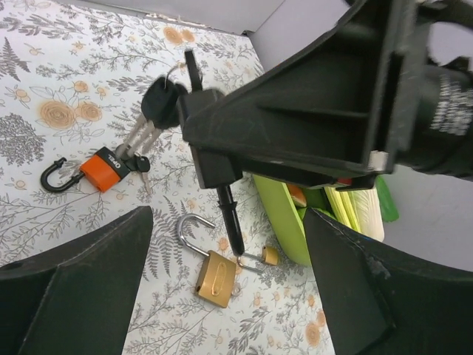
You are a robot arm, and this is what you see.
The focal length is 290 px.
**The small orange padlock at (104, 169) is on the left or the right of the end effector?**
left

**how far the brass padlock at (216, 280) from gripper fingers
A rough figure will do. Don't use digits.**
twenty-eight centimetres

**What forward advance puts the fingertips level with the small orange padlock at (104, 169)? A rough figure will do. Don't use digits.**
fifteen centimetres

